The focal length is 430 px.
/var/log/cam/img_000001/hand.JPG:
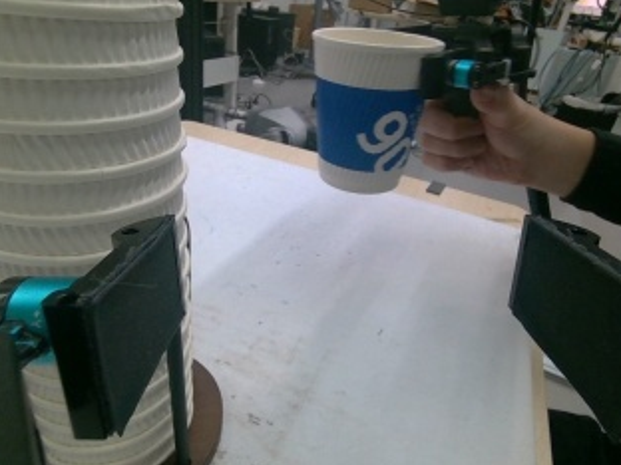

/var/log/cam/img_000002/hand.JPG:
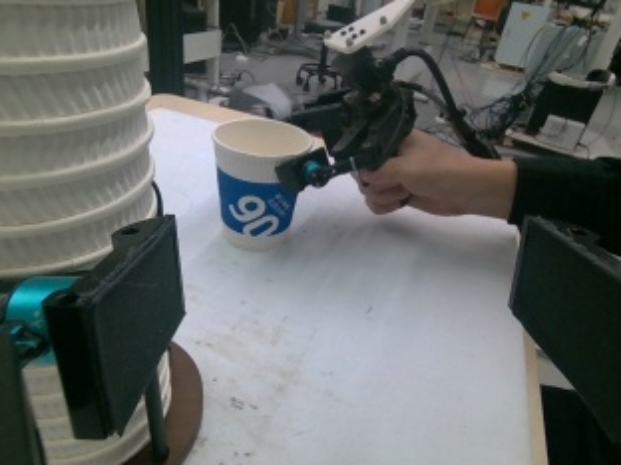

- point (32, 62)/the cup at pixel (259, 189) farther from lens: The cup at pixel (259, 189)
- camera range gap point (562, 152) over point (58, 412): 228.8 centimeters
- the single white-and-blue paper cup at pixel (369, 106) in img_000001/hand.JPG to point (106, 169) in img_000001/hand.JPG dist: 16.3 centimeters
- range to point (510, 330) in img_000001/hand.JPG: 36.0 centimeters
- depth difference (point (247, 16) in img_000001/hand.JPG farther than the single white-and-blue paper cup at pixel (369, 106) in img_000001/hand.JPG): 335.5 centimeters
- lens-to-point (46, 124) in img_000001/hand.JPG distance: 11.6 centimeters
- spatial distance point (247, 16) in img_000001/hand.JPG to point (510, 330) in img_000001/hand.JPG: 382.3 centimeters
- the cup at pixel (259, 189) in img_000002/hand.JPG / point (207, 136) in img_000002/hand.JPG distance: 28.6 centimeters
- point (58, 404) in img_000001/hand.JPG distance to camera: 16.9 centimeters
